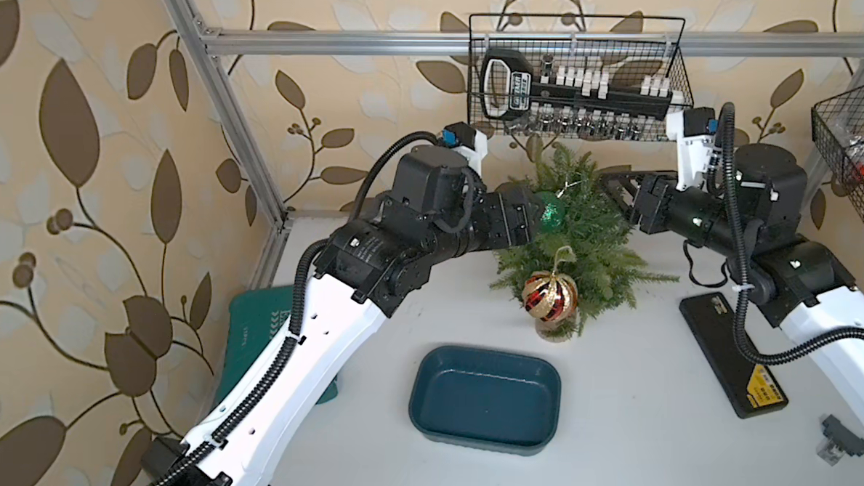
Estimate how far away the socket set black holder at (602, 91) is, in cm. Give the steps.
Physical span ~ 22.8 cm
Opposite edges: (530, 91), (675, 91)
Span in pixels = 675 - 530 = 145 px
Focal length ~ 530 px
Depth = focal length * physical span / span in pixels = 530 * 22.8 / 145 = 83.3 cm
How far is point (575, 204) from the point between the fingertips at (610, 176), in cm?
8.1
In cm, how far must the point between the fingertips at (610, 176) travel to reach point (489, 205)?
18.9
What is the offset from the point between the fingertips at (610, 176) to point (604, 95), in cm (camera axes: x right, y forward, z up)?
2.1, 14.6, 15.3
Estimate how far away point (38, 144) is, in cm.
64.5
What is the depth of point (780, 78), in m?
1.012
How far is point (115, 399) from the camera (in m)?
0.757
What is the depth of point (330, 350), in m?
0.444
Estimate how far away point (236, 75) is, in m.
1.007
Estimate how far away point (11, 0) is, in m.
0.607
